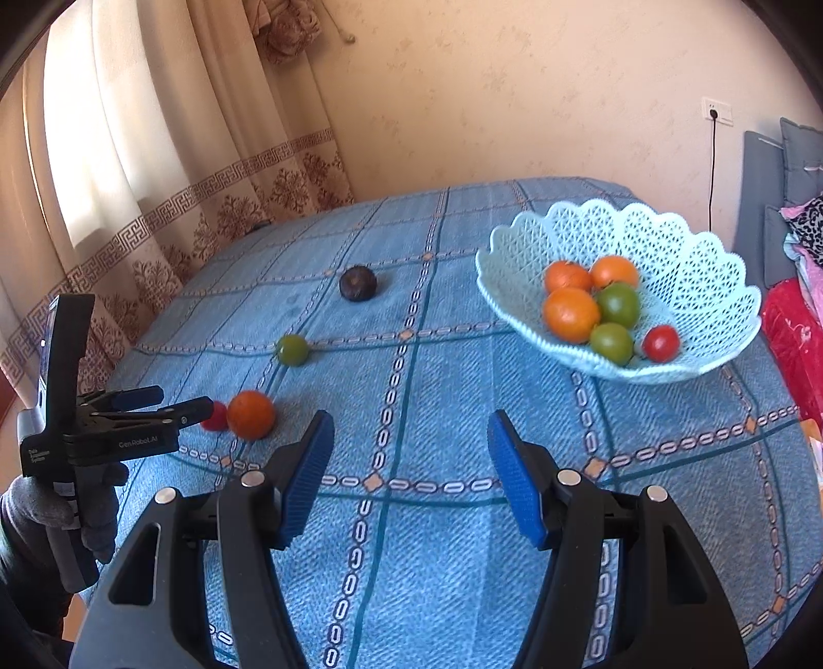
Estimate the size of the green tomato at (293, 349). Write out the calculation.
Actual span ≈ 2.7 cm
Edges: (293, 334), (293, 366)
Span in pixels = 366 − 334 = 32 px
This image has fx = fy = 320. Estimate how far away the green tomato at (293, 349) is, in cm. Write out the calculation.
Depth = focal length × actual span ÷ span in pixels = 320 × 2.7 ÷ 32 = 27.0 cm
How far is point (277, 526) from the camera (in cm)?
6.3
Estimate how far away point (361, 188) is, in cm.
117.1
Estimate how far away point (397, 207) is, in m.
0.52
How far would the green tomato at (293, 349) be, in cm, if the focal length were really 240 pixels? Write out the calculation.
Depth = focal length × actual span ÷ span in pixels = 240 × 2.7 ÷ 32 = 20.2 cm
